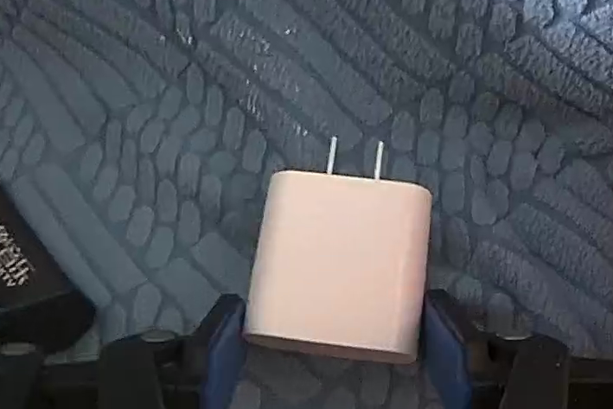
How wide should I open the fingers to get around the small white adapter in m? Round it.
Approx. 0.04 meters
